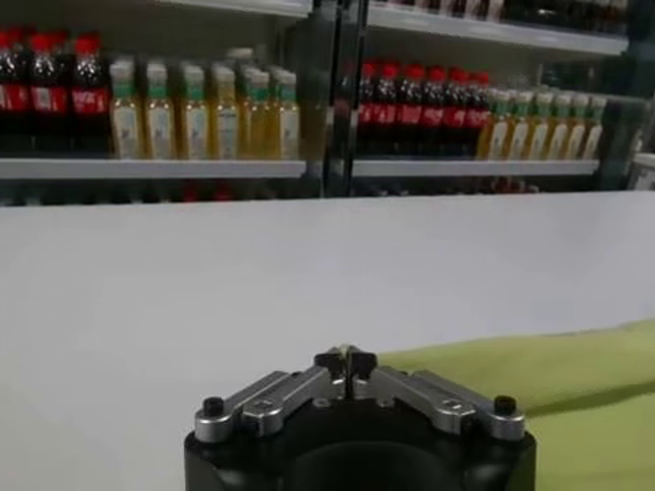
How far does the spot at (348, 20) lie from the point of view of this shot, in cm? Approximately 91 centimetres
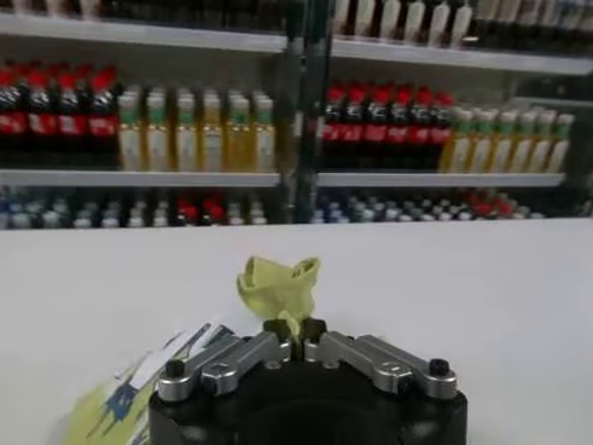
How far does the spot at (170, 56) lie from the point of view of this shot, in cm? Approximately 124 centimetres
